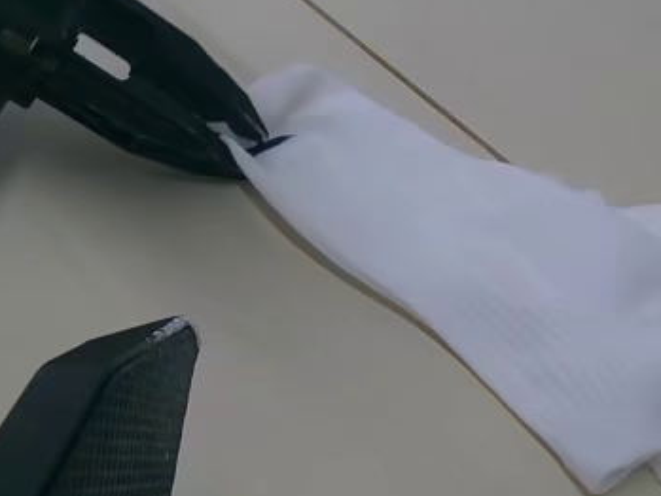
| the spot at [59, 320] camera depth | 21 cm |
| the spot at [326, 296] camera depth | 23 cm |
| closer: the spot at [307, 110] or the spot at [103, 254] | The spot at [103, 254] |
